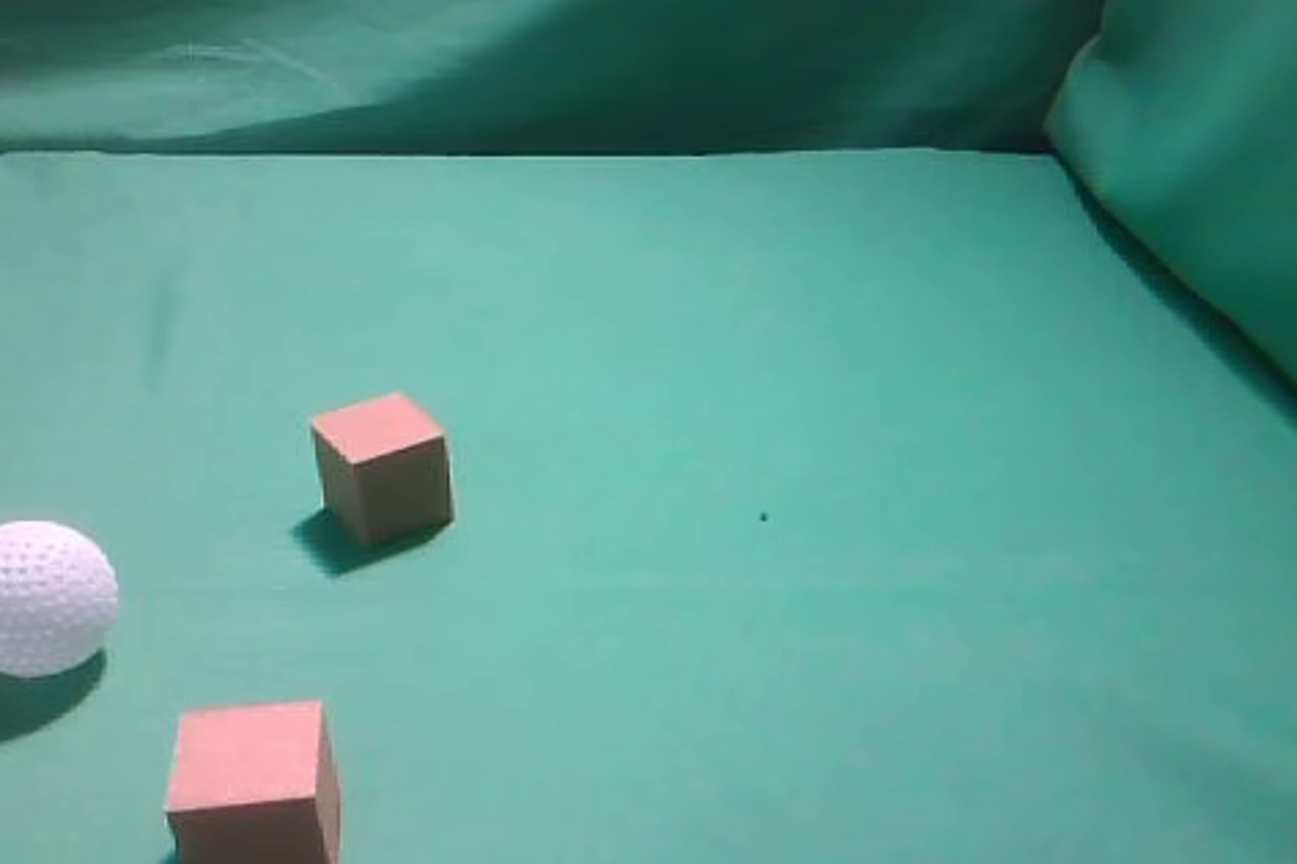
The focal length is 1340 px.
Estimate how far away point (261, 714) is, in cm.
29.5
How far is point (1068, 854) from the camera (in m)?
0.310
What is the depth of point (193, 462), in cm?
44.2
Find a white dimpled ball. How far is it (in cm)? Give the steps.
Position in the image: (31, 585)
Edges: (32, 522), (32, 676)
Span in the image = 676 - 522 = 154 px
Real span ≈ 3.9 cm
Distance from the camera = focal length × real span / span in the image = 1340 × 3.9 / 154 = 33.9 cm
